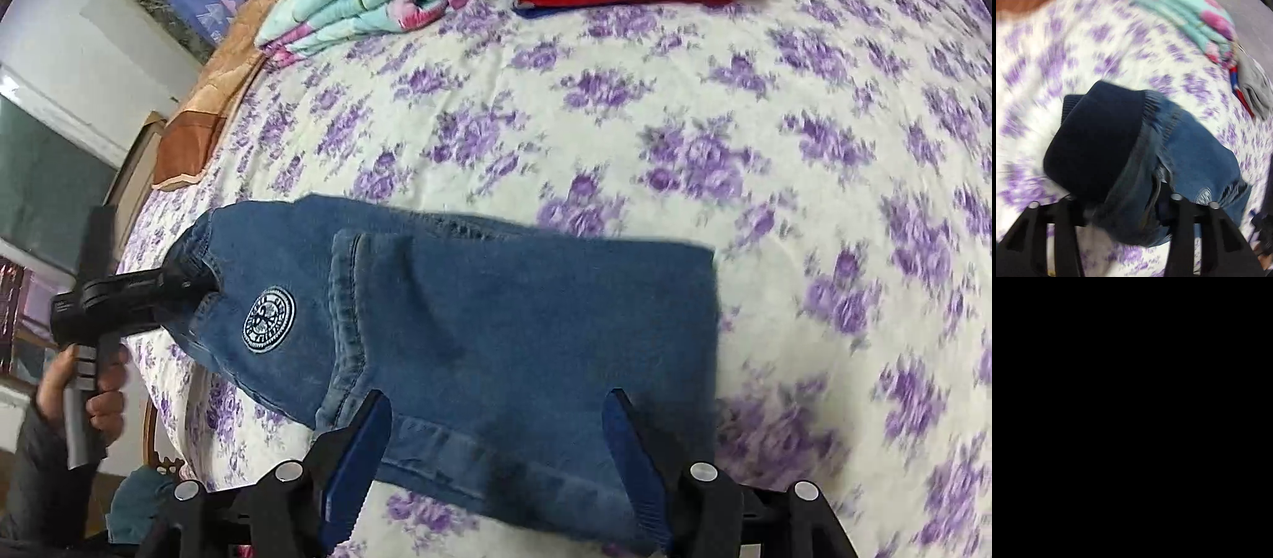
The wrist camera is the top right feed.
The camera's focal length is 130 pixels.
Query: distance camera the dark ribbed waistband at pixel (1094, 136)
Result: Estimated at 10.5 cm.
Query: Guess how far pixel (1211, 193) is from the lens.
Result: Looks like 15.7 cm.
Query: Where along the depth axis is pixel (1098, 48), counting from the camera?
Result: Pixel (1098, 48) sits about 15.0 cm away.
